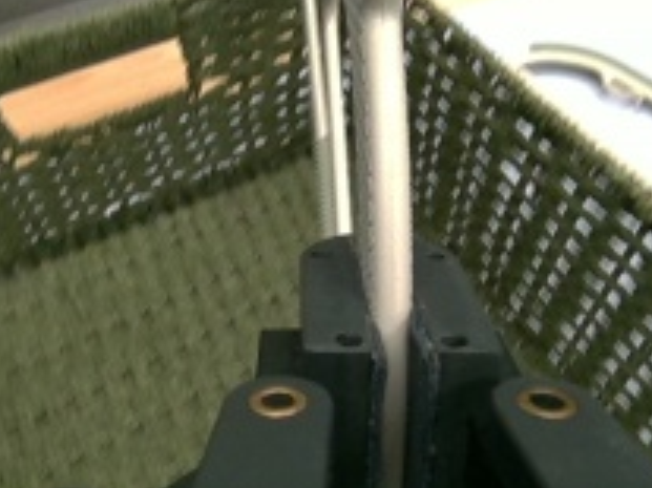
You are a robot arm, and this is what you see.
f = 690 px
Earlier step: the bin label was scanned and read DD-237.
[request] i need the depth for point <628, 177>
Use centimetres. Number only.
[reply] 22.1
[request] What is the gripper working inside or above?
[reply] It is over a green woven basket with open gaps in its sides.
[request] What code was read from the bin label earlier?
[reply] DD-237
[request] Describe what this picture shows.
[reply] A dark robot gripper holds a pale rod-like object over a green woven basket, with another thin pale item behind it.
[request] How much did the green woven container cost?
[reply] I can't tell its price from the photo.
